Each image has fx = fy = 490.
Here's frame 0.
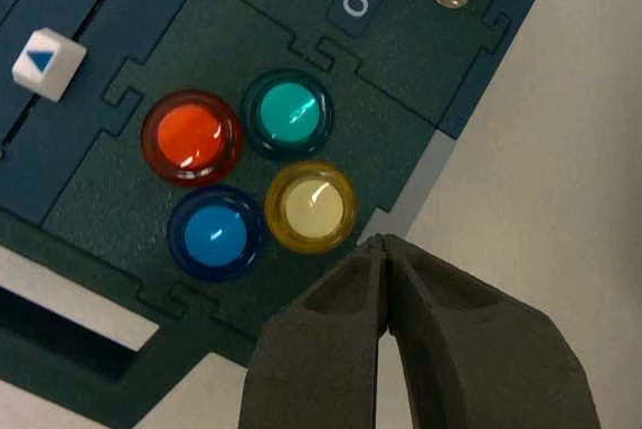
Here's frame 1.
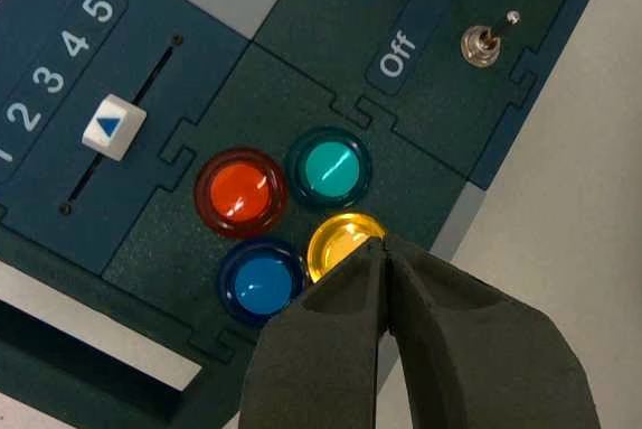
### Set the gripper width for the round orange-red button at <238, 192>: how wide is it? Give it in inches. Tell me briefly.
Looks like 1.3 inches.

